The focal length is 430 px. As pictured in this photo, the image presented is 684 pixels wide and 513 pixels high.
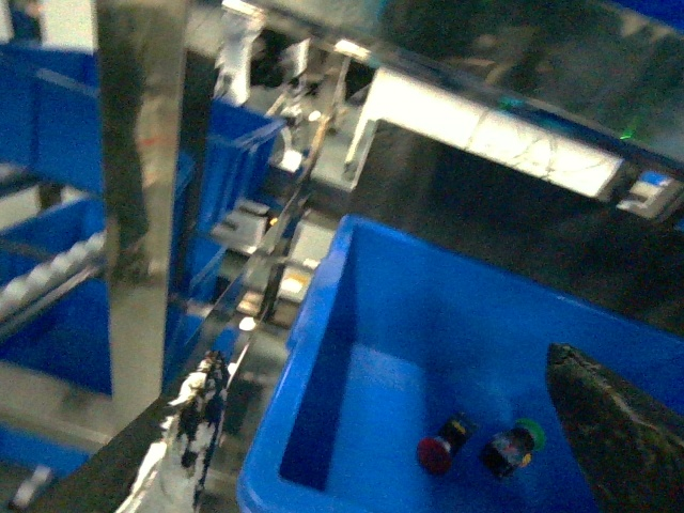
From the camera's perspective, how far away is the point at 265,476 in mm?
213

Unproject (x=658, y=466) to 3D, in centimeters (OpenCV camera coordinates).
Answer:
(4.9, 3.2, 6.9)

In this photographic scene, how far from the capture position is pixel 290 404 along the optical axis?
0.836 feet

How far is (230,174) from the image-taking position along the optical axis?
2.356 feet

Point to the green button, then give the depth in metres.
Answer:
[515, 447], 0.471 metres

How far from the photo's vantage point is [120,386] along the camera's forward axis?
31.2 centimetres

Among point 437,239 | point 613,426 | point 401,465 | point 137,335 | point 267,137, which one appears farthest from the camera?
point 267,137

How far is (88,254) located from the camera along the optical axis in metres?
0.58

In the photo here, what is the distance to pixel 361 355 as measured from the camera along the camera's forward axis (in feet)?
1.82

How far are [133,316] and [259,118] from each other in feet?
2.39

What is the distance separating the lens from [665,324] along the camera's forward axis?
528 mm

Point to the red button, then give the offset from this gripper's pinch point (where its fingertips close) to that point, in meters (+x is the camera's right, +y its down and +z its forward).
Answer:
(435, 454), offset (0.077, 0.171, 0.340)

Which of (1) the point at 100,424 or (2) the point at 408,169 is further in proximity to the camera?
(2) the point at 408,169

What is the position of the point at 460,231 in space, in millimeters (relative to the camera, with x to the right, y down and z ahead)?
(126, -40, 503)

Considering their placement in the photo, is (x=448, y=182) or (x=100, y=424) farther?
(x=448, y=182)

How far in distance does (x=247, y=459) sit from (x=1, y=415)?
0.29m

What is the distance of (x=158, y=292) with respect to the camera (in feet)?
0.82

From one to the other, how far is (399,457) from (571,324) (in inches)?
10.20

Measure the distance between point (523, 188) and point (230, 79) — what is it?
2.855 feet
